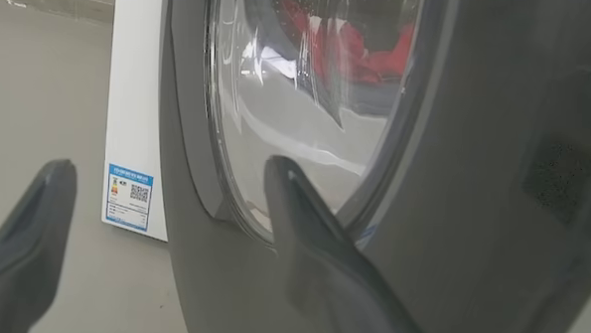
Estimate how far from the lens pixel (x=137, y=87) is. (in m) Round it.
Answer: 0.59
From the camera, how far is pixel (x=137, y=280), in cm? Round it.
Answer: 69
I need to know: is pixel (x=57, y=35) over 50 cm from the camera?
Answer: yes
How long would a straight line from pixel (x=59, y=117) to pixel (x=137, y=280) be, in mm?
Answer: 436
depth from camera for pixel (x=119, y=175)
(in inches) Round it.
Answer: 26
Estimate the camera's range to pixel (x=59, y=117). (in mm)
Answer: 922
